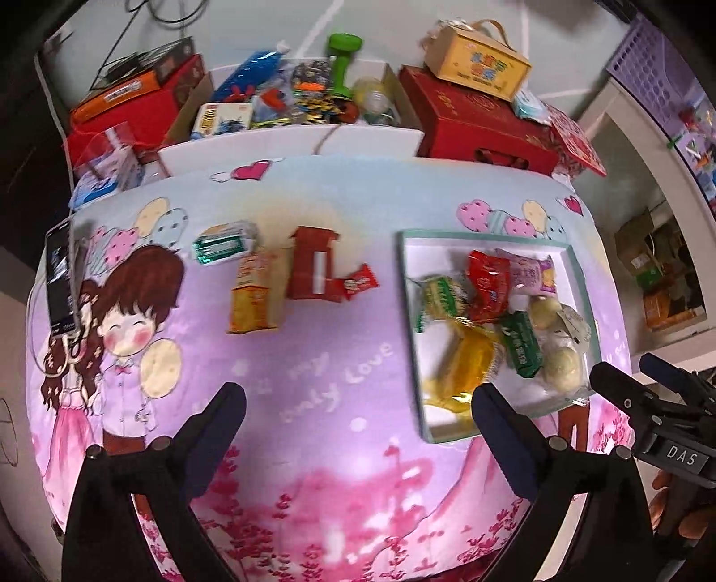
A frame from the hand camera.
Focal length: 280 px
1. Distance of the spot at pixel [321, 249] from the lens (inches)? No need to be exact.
11
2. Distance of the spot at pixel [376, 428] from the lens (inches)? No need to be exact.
10
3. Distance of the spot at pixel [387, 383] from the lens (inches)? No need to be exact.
11
